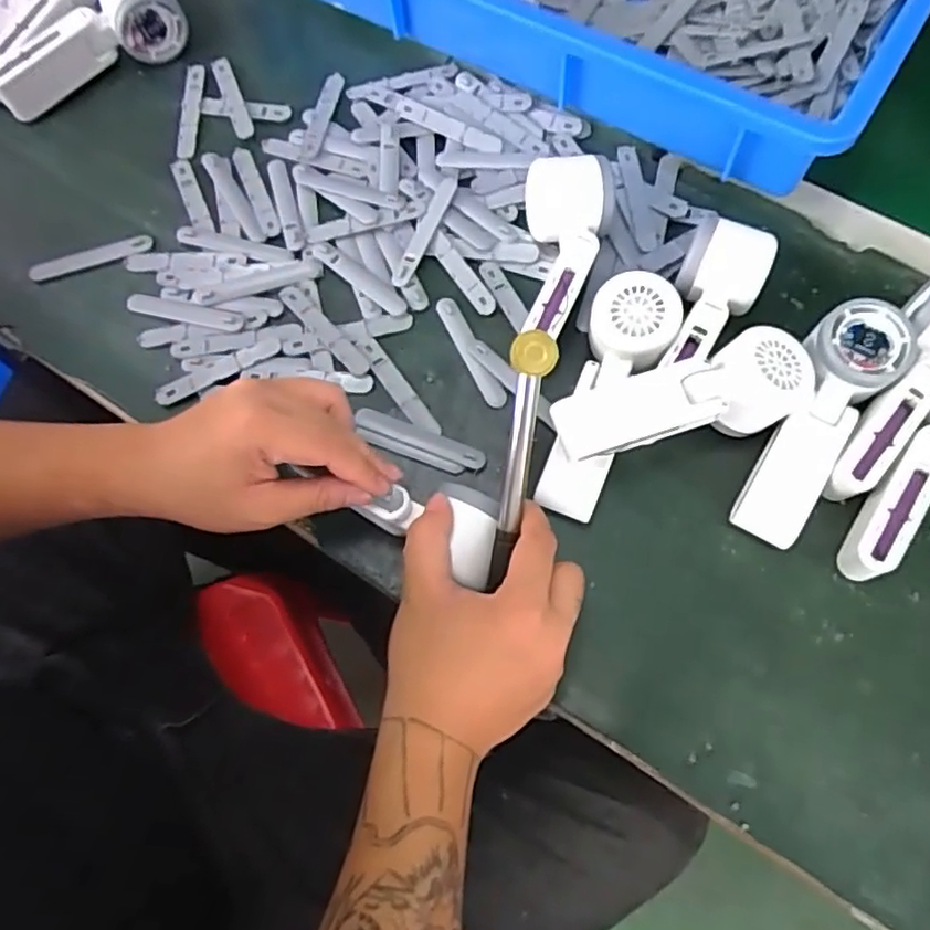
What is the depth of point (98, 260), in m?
0.559
